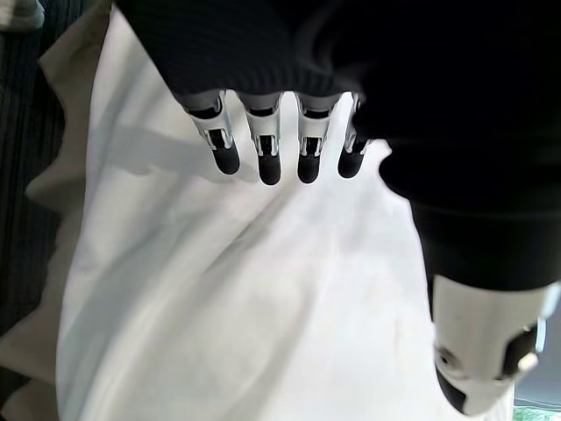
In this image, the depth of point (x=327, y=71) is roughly 2.5 in.
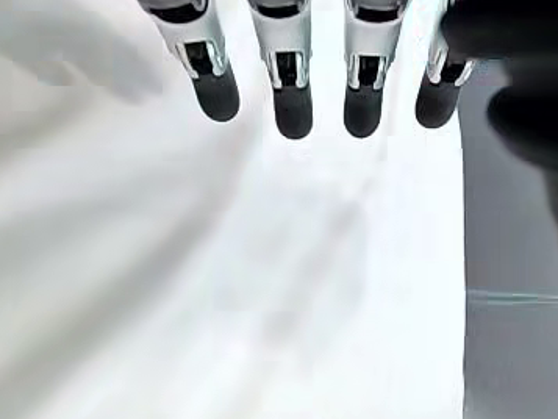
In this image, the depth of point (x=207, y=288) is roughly 9.8 in.
